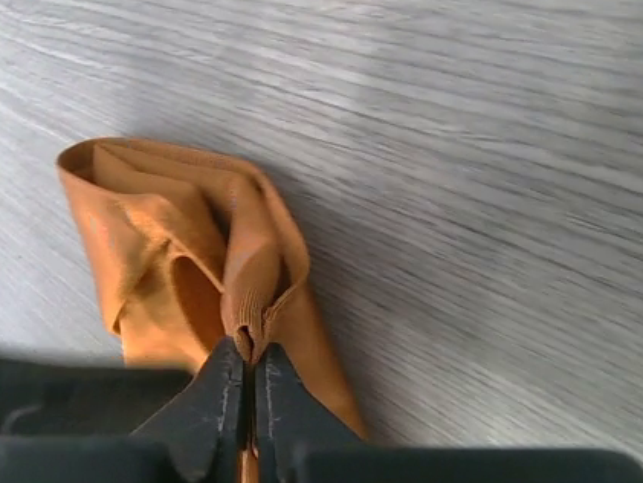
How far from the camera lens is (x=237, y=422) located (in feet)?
0.320

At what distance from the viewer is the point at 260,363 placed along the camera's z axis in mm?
130

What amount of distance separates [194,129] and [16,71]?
13.1 cm

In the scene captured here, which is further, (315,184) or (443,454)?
(315,184)

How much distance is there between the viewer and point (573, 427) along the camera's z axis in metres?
0.136

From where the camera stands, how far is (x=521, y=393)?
14.2 cm

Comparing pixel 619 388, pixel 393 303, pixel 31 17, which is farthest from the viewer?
pixel 31 17

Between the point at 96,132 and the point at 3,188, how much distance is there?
4.71 inches

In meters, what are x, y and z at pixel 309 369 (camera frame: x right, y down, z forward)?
(-0.004, 0.036, 0.166)

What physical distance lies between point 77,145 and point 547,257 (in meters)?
0.161

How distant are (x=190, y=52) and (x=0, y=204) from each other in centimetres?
20.4

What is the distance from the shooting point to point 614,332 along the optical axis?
125 mm

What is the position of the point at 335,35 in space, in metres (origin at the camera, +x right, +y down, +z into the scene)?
(0.003, -0.050, 0.150)

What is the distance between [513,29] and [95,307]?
22.8 cm

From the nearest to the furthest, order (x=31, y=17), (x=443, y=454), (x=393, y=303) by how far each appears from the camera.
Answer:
(x=443, y=454) < (x=393, y=303) < (x=31, y=17)

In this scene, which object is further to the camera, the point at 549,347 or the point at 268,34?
the point at 268,34

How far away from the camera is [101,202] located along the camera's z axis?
7.51 inches

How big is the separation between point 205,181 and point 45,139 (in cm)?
12.6

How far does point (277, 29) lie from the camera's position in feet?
0.531

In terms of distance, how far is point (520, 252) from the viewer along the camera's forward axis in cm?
13.4

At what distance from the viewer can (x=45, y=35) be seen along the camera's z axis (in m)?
0.243

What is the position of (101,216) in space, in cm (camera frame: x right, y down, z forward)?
(-7.3, -0.8, 19.2)
